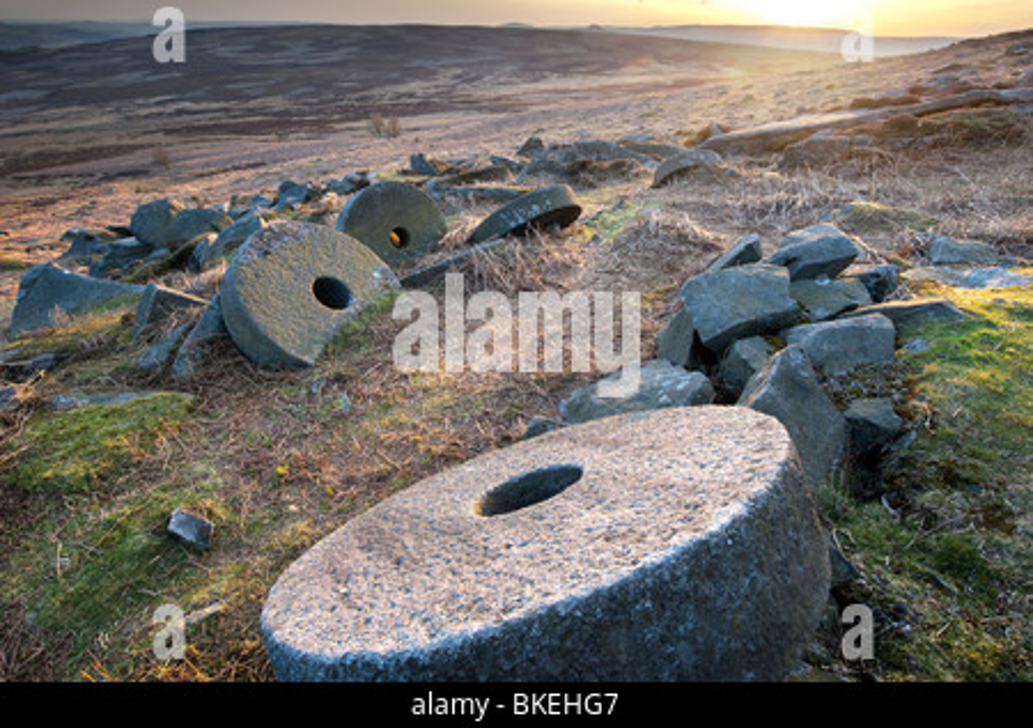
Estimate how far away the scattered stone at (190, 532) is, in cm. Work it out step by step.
Endpoints: (169, 516), (212, 541)
Physical size ≈ 26.8 cm
Size in pixels = √((212 - 169)² + (541 - 516)²) = 50 px
Focal length ≈ 600 px
Depth = focal length · physical size / size in pixels = 600 · 26.8 / 50 = 321.6 cm
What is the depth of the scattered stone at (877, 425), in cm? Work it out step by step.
Endpoints: (846, 425), (904, 425)
Physical size ≈ 29.2 cm
Size in pixels = 904 - 846 = 58 px
Depth = focal length · physical size / size in pixels = 600 · 29.2 / 58 = 302.1 cm
